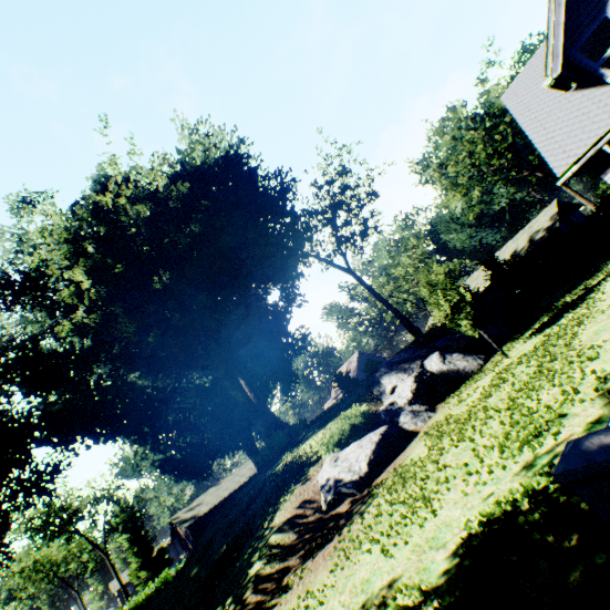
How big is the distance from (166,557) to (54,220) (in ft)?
205

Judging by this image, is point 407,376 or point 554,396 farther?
point 407,376

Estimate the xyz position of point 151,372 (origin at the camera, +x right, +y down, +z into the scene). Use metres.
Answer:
(-10.91, 4.71, 24.60)

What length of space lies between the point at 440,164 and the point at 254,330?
37.2m

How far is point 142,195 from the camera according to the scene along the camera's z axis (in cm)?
2429

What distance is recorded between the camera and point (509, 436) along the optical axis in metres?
7.21

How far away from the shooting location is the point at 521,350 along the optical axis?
14.3 m

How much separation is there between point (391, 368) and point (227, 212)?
61.3 ft

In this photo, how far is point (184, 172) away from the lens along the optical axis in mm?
29687

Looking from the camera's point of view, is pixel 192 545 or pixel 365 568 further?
pixel 192 545

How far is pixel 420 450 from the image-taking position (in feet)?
38.2

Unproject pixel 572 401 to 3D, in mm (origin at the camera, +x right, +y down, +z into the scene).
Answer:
(4693, 1678, 6537)

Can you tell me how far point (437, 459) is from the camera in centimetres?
921

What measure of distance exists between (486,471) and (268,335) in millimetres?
40991

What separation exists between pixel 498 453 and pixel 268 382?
4788 centimetres

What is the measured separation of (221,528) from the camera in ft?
64.5

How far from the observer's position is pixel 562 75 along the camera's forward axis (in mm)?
9604

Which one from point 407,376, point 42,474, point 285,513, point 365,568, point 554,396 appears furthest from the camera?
point 42,474

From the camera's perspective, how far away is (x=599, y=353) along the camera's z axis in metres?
7.75

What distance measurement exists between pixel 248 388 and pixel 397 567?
875 inches

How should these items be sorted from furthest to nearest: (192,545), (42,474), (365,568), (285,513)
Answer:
(192,545), (42,474), (285,513), (365,568)

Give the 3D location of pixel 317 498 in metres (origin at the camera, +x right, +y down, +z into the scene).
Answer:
(0.41, 7.08, 13.25)

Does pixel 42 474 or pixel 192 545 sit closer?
pixel 42 474
